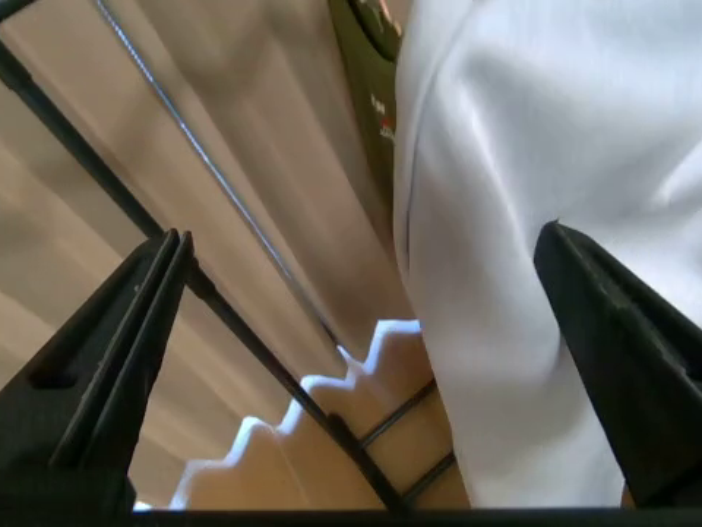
1. Which one is deeper in the image, point x=356, y=409 or point x=129, y=139?
Point x=356, y=409 is further.
2. How far into the scene is point x=57, y=79, counting from the camera, in inches?
22.4 in from the camera.
3. Which has the lower depth value, point x=395, y=479 or point x=209, y=262?
That's point x=209, y=262.
4. distance from camera to point x=152, y=467, in inches?
It's about 44.4 in away.
5. What depth does the camera see point x=335, y=472 at, in inches?
It's about 45.7 in away.
